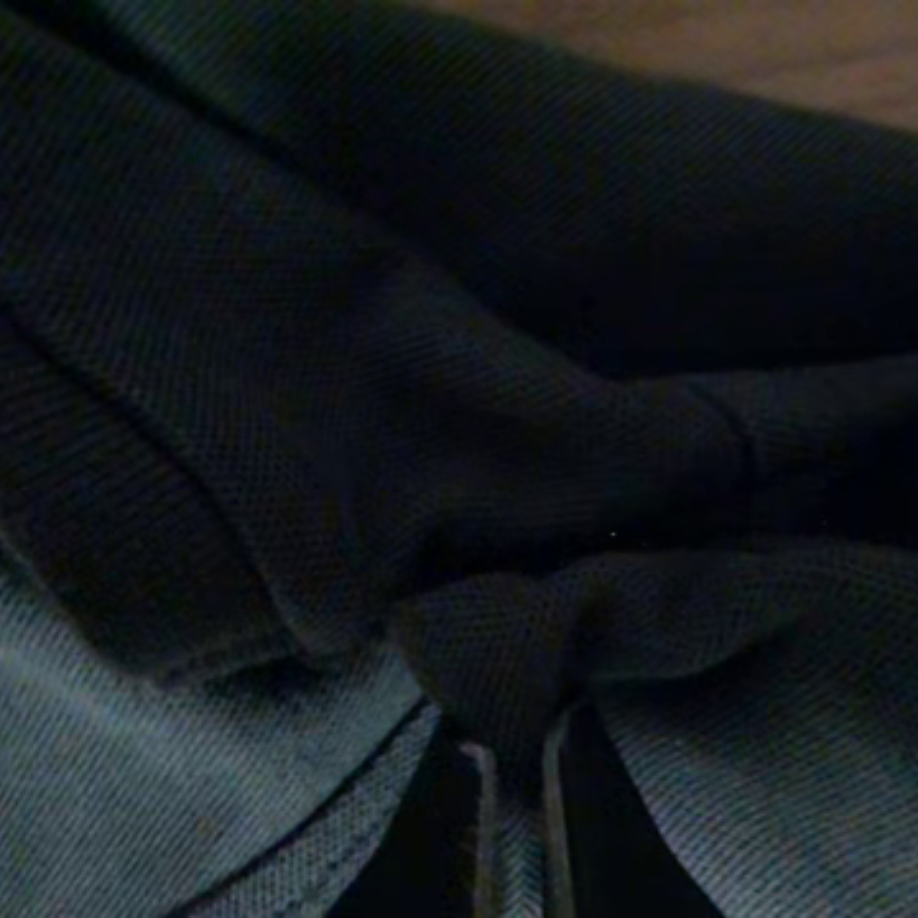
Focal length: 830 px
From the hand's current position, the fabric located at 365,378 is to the left.
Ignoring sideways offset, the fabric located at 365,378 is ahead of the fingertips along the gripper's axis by 0.017 m.
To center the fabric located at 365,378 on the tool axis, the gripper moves 0.017 m to the left and 0.040 m up.
